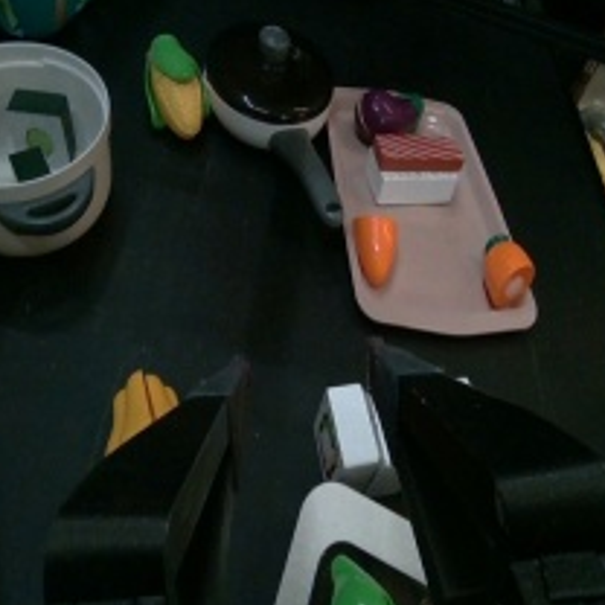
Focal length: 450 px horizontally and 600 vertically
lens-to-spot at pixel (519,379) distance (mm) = 326
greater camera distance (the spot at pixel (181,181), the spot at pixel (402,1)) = spot at pixel (402,1)
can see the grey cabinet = no
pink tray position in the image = (461,222)
